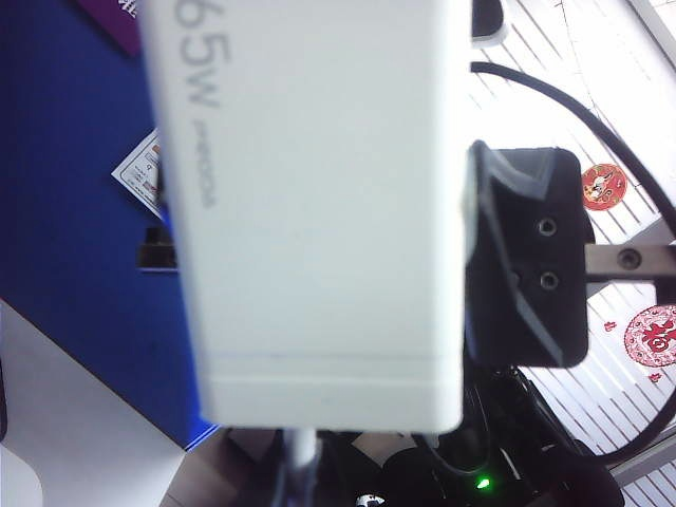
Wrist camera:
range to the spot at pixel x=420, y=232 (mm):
66
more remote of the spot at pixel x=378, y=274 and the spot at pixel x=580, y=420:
spot at pixel x=580, y=420
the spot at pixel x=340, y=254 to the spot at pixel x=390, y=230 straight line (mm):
8
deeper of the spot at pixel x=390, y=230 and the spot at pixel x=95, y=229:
spot at pixel x=95, y=229
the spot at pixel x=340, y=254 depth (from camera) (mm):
68
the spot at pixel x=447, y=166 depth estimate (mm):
64
